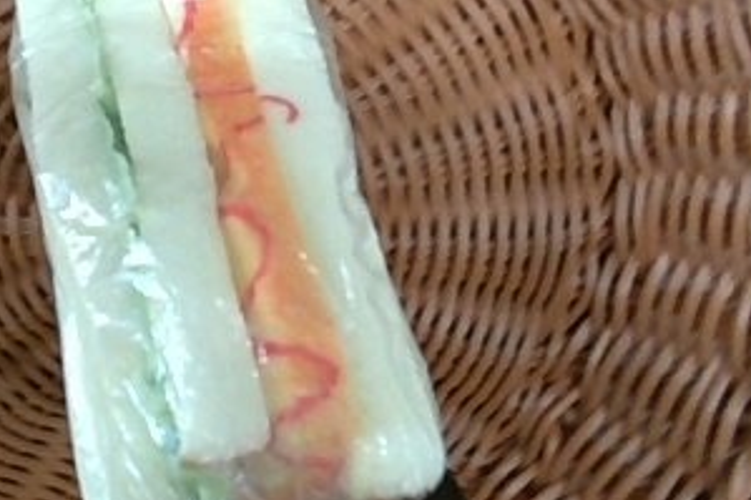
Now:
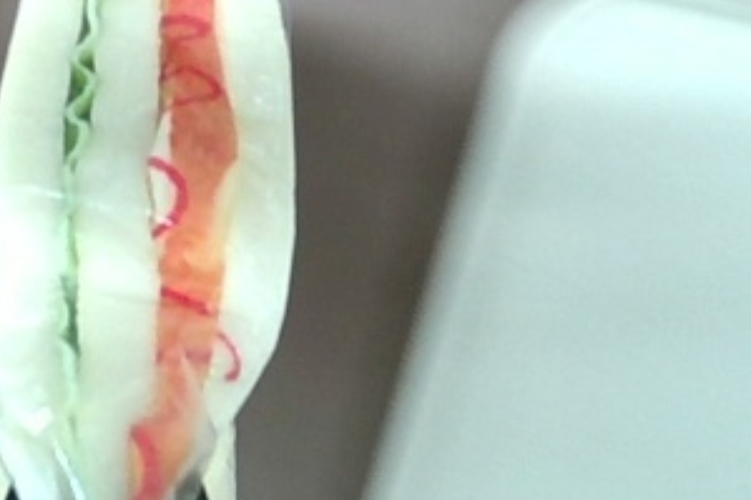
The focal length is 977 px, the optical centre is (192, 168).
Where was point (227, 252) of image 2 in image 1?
moved
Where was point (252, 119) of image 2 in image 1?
moved
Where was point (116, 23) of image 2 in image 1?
moved
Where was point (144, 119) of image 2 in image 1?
moved
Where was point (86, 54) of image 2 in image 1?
moved
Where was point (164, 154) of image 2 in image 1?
moved
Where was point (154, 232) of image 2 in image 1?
moved
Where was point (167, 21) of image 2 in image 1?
moved
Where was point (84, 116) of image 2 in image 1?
moved
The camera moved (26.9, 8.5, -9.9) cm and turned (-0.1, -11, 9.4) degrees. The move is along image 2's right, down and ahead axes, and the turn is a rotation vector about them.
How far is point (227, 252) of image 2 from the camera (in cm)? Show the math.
Same point in image 1: it moved, so can't triangulate
Estimated depth ≈ 13.6 cm
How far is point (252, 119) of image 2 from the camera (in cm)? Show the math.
Same point in image 1: it moved, so can't triangulate
Estimated depth ≈ 14.4 cm
